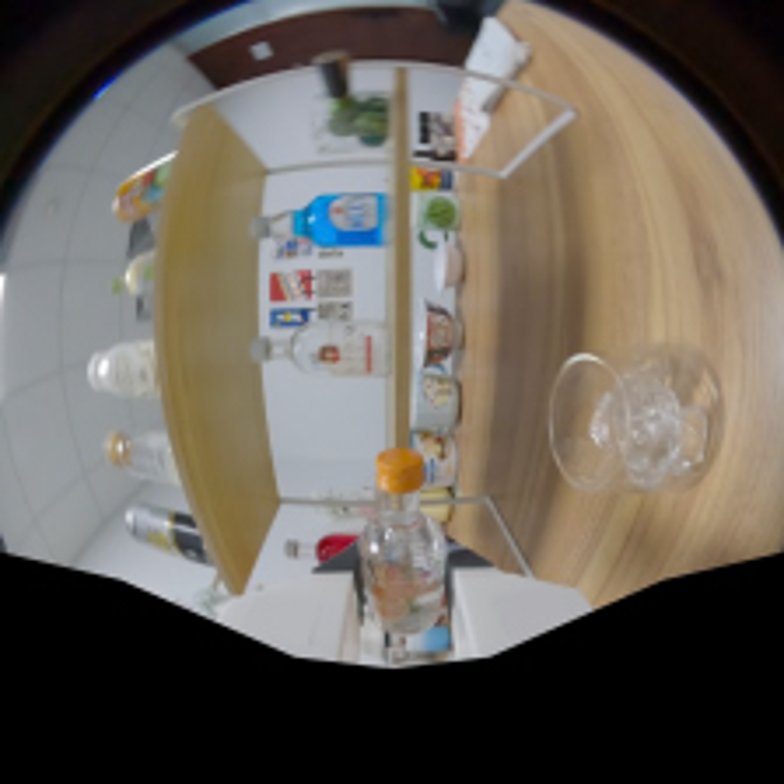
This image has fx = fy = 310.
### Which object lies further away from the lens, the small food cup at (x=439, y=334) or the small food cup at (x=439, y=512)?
the small food cup at (x=439, y=512)

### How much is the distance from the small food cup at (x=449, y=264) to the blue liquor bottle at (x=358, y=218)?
428mm

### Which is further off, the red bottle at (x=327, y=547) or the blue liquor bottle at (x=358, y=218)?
the red bottle

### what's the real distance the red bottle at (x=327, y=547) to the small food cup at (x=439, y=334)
428mm

